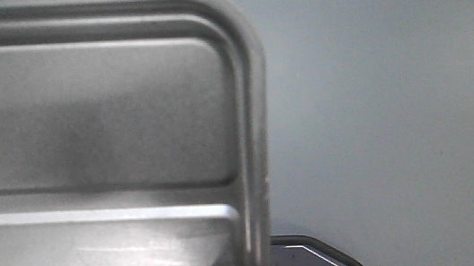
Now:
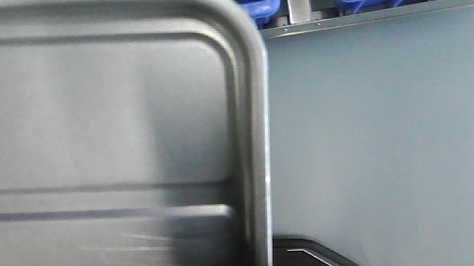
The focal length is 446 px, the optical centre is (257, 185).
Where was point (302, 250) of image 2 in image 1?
[301, 246]
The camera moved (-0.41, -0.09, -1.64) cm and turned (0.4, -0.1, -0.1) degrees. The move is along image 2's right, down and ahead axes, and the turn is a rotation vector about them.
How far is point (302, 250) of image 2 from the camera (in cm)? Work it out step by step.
In image 1: (301, 246)
Lens distortion: small
With the camera's turn undone = (301, 246) rotated by (-0.4, 0.1, 0.1) degrees = (302, 249)
Shift in y = 249 - 250 = -1 px, too small to triangulate
Depth ≈ 93.0 cm
